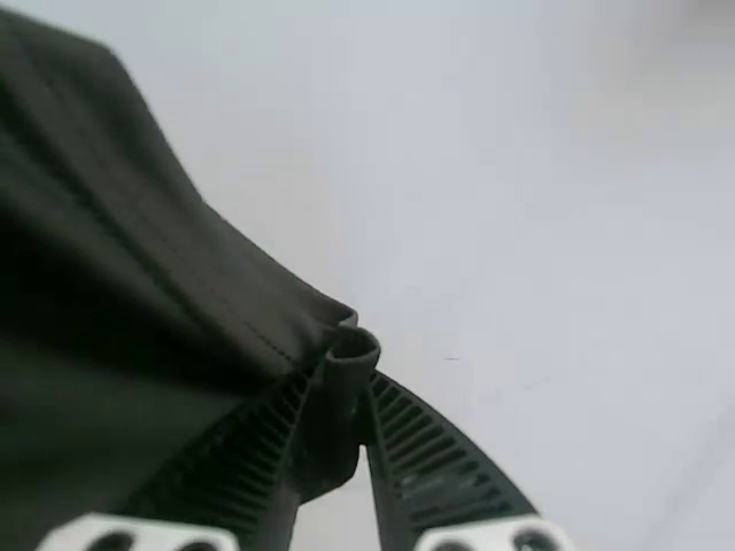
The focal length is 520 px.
Q: Which sits closer to the camera, the point at (187, 534) or the point at (580, 476), in this frame? Tell me briefly.
A: the point at (187, 534)
Q: Distance of the point at (579, 421) from the lens? Tell me briefly.
A: Looks like 50.8 cm.
Q: Looking at this photo, what's the depth of the point at (621, 405)? Tell me briefly.
A: 51.3 cm, roughly.
Q: how far between the point at (727, 498) and the point at (579, 421)
Tell me briefly.
A: 16.3 cm or so.
